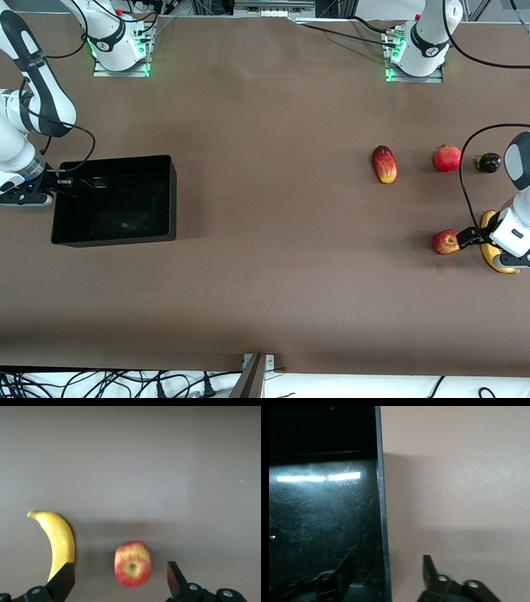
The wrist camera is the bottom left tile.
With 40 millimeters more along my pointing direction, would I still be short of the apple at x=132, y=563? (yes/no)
yes

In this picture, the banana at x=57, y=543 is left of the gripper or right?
Easy: left.

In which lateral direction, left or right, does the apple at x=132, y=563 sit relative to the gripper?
That's right.

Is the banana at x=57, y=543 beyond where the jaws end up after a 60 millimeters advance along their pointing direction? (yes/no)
yes

